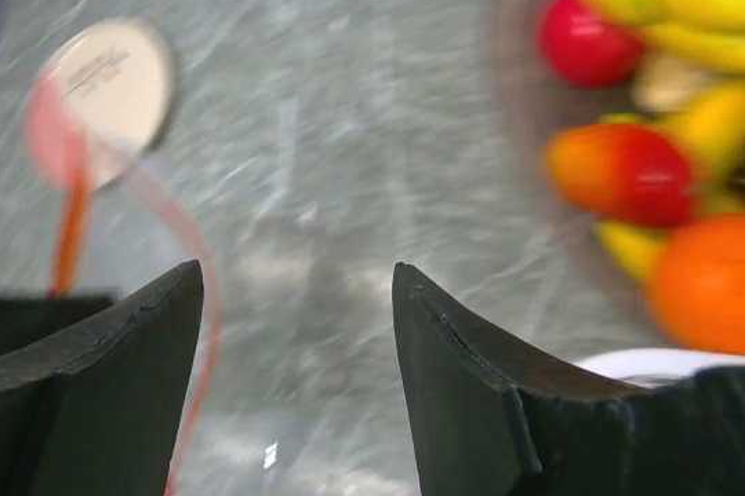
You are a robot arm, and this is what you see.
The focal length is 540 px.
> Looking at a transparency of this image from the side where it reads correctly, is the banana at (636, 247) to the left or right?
Right.
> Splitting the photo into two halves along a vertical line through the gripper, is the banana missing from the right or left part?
Left.
